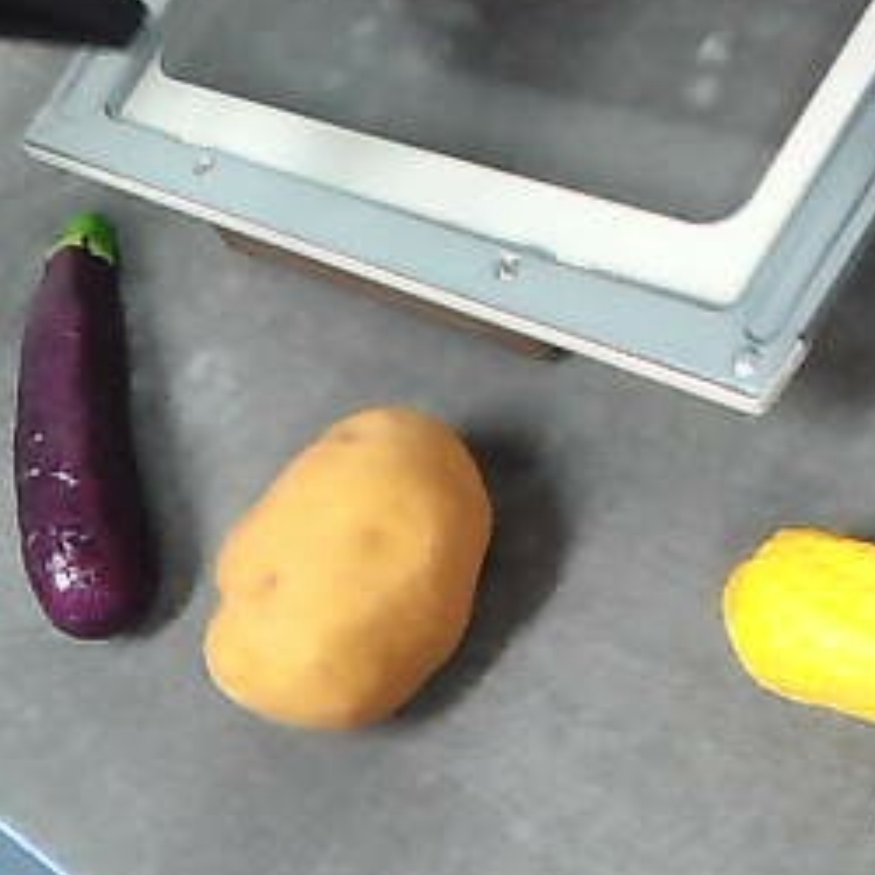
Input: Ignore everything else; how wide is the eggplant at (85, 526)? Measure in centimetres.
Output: ~3.5 cm
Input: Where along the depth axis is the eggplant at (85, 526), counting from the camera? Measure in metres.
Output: ~0.470 m
